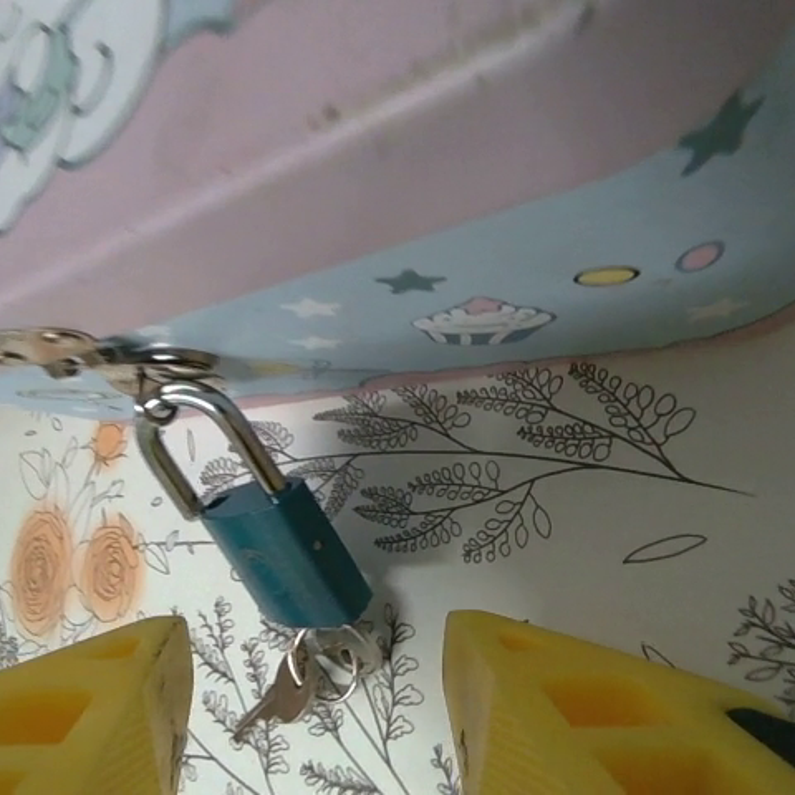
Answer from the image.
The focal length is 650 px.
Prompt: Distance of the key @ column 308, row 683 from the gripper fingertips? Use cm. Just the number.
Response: 3.7

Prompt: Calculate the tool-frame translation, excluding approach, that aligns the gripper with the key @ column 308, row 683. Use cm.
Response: left by 0.1, then down by 3.1

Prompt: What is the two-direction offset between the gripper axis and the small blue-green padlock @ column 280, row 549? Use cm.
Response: left by 0.6, then up by 0.6

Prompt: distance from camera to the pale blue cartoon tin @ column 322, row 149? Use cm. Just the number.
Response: 4.3

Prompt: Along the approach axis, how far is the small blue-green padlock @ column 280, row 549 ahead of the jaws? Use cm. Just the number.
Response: 1.4

